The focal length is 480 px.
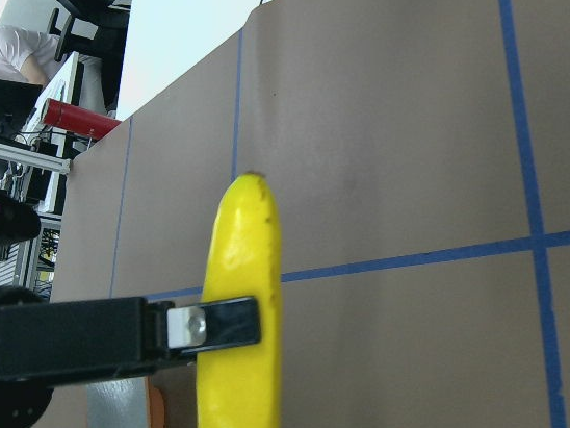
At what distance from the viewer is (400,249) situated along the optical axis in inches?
17.48

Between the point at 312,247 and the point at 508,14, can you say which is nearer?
the point at 508,14

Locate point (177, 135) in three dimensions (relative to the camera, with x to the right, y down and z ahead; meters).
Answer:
(-0.190, -0.138, 0.846)

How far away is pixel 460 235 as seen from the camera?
0.40 meters

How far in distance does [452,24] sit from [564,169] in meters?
0.18

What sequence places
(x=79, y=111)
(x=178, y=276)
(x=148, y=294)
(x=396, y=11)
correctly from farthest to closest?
(x=79, y=111) → (x=148, y=294) → (x=178, y=276) → (x=396, y=11)

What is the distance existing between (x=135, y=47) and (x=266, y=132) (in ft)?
3.13

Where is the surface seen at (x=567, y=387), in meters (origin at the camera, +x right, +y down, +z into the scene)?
(0.190, 0.117, 0.322)

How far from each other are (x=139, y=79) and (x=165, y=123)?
1.692 feet

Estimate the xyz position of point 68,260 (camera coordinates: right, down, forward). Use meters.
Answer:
(-0.529, 0.114, 1.176)

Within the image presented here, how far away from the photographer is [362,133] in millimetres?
508

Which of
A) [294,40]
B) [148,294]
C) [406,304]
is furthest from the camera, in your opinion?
[148,294]

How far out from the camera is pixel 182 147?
2.692ft

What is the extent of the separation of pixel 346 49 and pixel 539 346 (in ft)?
1.21

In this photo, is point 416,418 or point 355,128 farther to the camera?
point 355,128

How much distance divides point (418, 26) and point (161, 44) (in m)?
0.95

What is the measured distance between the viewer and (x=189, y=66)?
1.11 m

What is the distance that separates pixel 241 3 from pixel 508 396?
0.88 metres

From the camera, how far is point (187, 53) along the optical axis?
1.13 metres

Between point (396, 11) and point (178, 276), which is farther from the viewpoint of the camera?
point (178, 276)

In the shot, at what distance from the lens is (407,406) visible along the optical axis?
0.41 m

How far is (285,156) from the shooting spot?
1.970 ft

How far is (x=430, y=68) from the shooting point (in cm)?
45.5
